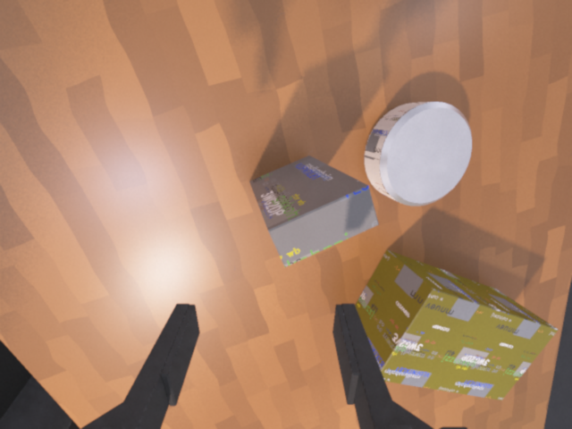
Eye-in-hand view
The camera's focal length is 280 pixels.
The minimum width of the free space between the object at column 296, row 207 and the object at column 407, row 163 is 4 cm.
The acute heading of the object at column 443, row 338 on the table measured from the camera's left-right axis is 24°.
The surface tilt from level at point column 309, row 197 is 90°.
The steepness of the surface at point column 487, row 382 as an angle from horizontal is 0°.
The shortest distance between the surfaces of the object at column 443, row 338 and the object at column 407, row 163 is 6 cm.
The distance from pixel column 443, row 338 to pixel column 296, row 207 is 20 cm.
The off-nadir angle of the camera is 23°.
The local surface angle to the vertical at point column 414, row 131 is 90°.
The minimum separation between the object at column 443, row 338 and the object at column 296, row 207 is 11 cm.
